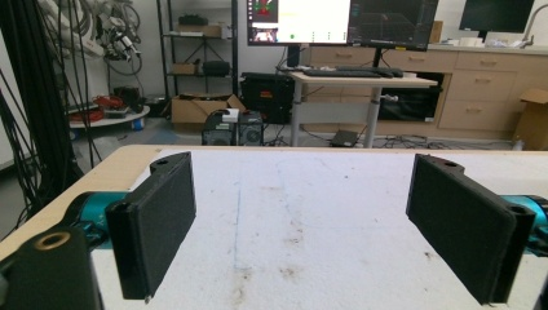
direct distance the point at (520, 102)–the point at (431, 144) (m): 0.93
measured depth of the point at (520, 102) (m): 2.60
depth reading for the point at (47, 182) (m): 1.03
